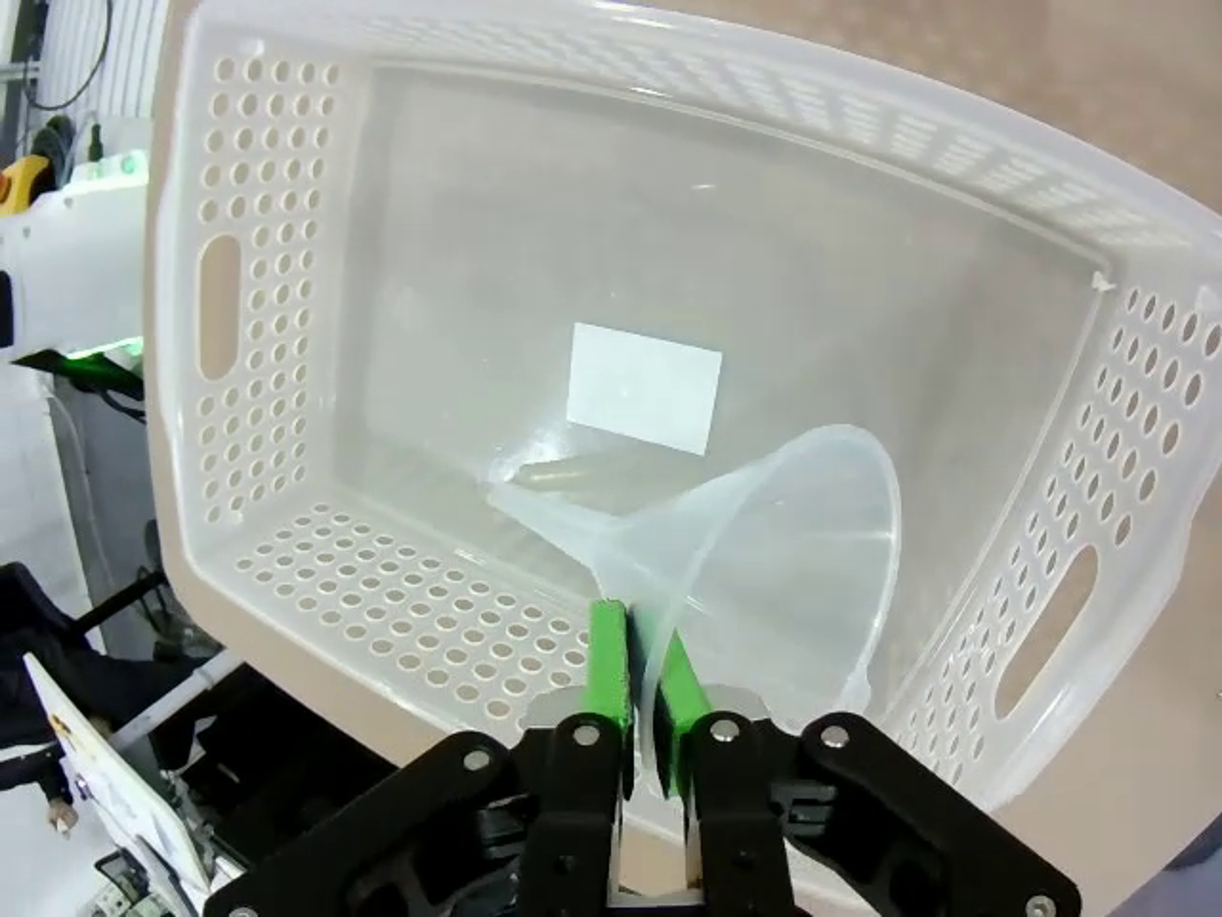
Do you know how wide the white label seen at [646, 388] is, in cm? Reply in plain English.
To grasp the white label seen at [646, 388], the gripper must open about 3.5 cm.
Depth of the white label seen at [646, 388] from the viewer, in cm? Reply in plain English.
The camera sees the white label seen at [646, 388] at a depth of 22.5 cm.
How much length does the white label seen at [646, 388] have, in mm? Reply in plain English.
The estimate for the length of the white label seen at [646, 388] is 50 mm.
